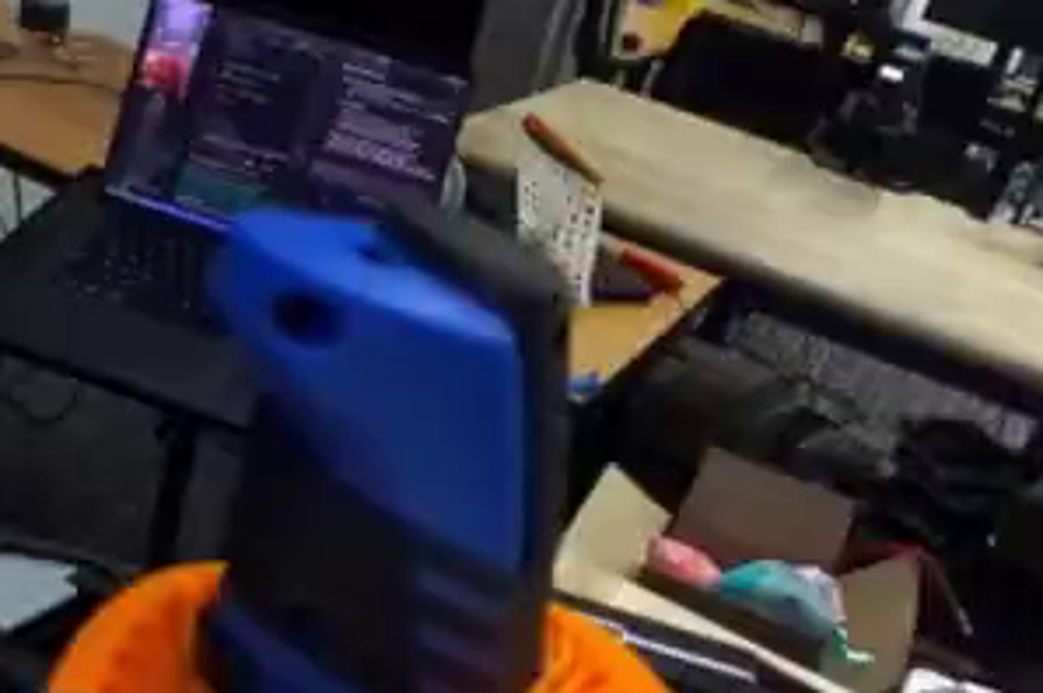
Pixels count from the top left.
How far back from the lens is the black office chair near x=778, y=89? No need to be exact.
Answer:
About 350 cm.
